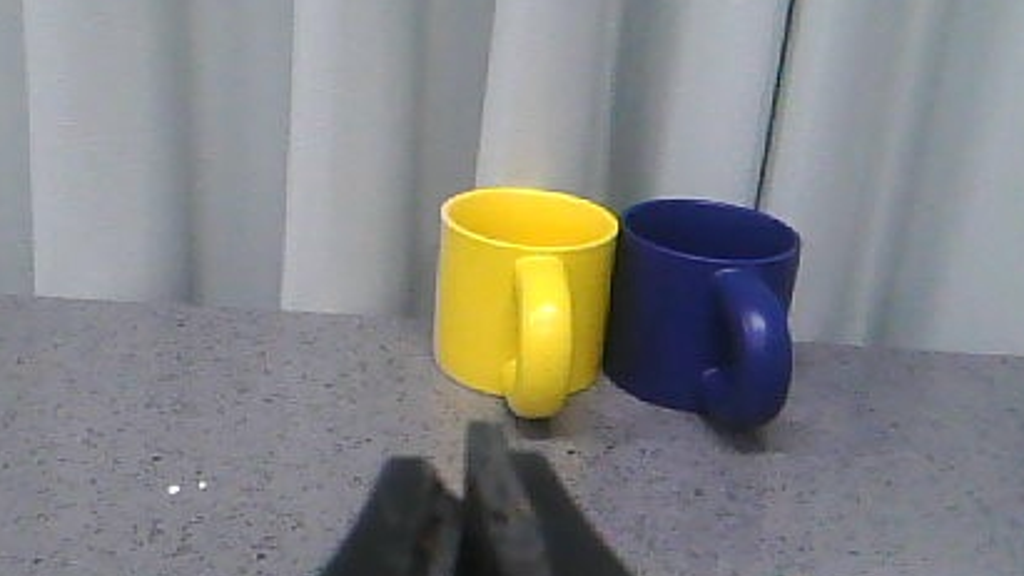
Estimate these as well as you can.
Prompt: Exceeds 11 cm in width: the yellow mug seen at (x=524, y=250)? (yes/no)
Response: no

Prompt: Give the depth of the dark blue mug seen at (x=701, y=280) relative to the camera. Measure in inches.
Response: approx. 22.5 in

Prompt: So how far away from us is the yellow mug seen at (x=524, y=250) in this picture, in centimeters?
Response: approx. 57.2 cm

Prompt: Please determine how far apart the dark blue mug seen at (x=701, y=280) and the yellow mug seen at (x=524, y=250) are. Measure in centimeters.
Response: approx. 8.4 cm

